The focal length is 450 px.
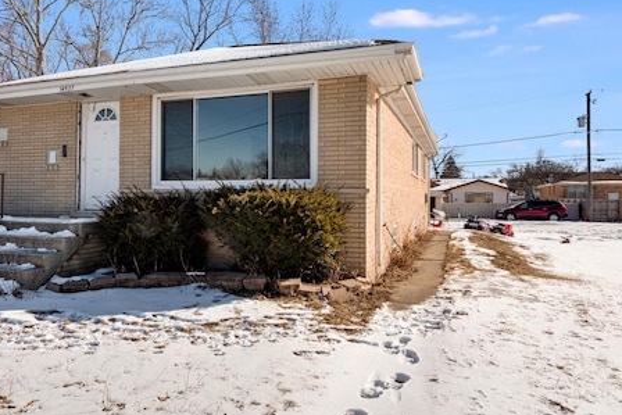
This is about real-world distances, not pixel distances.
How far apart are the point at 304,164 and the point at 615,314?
437 cm

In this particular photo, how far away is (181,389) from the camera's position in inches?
124

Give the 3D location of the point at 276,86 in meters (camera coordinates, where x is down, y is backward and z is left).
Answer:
(-1.89, -7.02, 0.54)

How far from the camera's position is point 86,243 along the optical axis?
22.3 ft

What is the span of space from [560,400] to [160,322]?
3511 millimetres

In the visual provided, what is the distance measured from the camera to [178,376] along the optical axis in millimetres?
3334

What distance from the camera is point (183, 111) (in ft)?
24.9

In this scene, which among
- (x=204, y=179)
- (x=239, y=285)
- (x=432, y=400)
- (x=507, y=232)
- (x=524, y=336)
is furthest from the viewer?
(x=507, y=232)

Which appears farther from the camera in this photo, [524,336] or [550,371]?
[524,336]

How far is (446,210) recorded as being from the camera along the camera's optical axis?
41319 millimetres

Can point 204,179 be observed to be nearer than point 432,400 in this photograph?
No

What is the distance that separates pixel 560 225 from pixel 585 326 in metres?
25.0

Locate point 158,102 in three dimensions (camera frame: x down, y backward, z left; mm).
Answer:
(-1830, -7646, 2637)

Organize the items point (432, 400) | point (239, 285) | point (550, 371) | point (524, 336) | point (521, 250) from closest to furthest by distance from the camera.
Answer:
point (432, 400) < point (550, 371) < point (524, 336) < point (239, 285) < point (521, 250)

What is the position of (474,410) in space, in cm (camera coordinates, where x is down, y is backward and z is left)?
(130, -307, -104)

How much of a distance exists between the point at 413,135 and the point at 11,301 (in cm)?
1089

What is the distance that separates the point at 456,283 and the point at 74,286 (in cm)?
566

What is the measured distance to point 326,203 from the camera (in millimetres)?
6014

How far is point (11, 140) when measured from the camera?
8.64 m

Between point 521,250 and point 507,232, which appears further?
point 507,232

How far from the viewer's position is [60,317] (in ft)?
15.7

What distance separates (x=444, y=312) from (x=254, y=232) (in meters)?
2.45

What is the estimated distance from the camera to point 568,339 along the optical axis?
184 inches
